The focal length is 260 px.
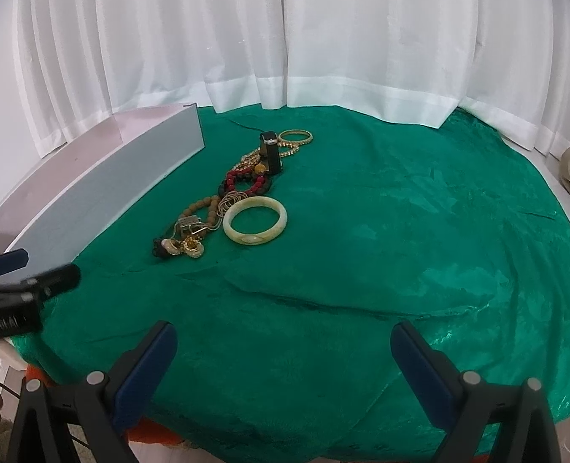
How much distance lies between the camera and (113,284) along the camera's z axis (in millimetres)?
250

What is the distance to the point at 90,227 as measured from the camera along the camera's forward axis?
29.8cm

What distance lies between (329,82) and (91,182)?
569 mm

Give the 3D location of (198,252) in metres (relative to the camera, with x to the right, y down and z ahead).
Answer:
(-0.097, 0.023, 0.280)

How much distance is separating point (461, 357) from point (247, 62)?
0.750 m

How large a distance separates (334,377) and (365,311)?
0.221 ft

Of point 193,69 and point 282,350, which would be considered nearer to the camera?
point 282,350

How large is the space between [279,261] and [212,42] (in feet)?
2.048

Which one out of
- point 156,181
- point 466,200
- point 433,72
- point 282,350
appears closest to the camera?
point 282,350

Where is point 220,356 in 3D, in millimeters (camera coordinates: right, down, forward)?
(-54, 105, 196)

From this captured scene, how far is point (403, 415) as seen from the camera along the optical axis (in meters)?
0.150

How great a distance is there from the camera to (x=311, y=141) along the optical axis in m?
0.471

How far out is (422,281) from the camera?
23.4 cm

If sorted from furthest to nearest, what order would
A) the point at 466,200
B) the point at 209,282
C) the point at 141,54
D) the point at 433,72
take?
the point at 141,54, the point at 433,72, the point at 466,200, the point at 209,282

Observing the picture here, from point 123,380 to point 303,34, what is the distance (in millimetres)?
678

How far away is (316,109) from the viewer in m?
0.594

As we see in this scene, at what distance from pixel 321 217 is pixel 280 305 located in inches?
4.98

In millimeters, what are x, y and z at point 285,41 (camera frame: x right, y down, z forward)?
(2, -466, 512)

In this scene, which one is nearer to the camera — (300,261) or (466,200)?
(300,261)

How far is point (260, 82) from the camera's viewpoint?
59.2cm

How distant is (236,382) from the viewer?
0.180 metres

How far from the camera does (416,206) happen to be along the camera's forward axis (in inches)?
12.45

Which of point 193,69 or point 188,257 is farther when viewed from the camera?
point 193,69
